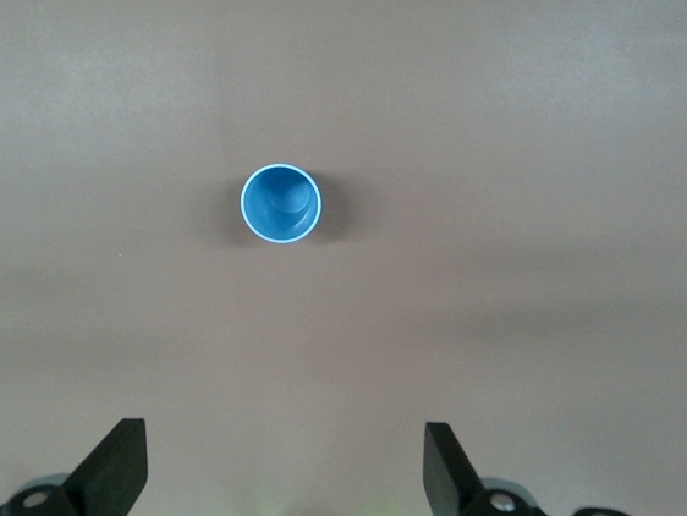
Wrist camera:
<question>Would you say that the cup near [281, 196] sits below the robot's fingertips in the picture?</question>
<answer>no</answer>
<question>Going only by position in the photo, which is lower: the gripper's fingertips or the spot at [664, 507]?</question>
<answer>the spot at [664, 507]</answer>
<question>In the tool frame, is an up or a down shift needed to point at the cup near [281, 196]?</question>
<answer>up</answer>
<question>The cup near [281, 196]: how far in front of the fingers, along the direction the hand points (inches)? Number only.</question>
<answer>16.4</answer>
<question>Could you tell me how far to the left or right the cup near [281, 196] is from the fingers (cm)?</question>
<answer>left 3.2</answer>
